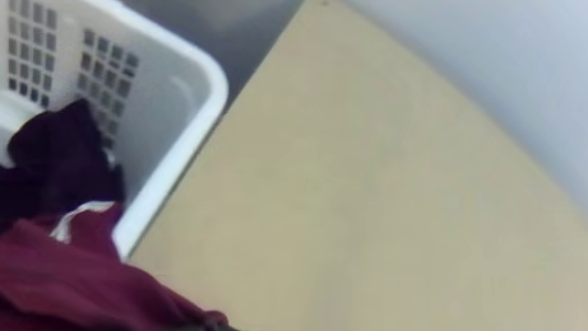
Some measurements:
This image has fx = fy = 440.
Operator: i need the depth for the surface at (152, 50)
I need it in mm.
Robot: 442 millimeters.
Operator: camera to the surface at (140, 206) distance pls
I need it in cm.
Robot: 34.4 centimeters.
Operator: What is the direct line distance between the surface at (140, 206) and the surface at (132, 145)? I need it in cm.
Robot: 22.7 centimeters.
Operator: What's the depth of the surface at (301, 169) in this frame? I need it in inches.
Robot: 17.0 inches.
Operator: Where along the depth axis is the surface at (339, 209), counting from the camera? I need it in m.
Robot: 0.430 meters.
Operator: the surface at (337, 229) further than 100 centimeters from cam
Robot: Nope.
